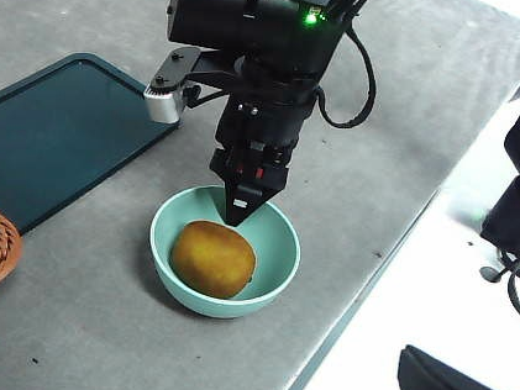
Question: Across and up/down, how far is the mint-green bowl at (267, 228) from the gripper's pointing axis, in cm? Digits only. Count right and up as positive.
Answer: +6.2, -9.6

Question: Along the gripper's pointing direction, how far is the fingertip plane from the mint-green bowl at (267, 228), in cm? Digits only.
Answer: 34.3

